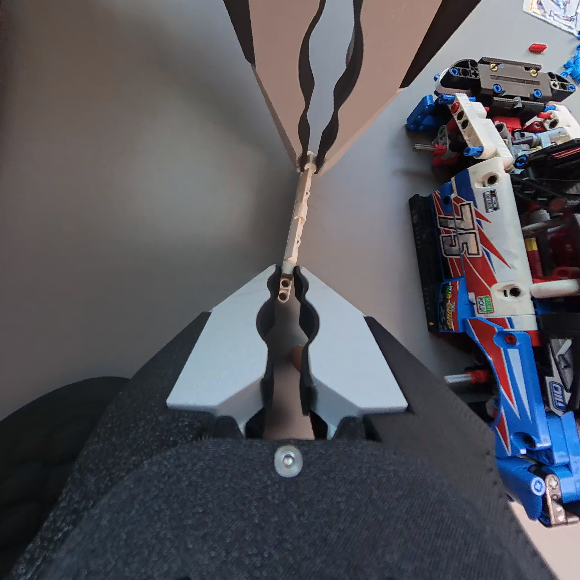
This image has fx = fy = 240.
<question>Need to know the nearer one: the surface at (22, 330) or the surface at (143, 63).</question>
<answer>the surface at (22, 330)</answer>
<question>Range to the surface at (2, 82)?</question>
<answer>roughly 145 mm</answer>
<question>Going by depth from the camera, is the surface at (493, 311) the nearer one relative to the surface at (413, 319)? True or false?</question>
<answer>true</answer>
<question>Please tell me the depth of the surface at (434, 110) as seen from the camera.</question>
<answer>roughly 176 mm</answer>
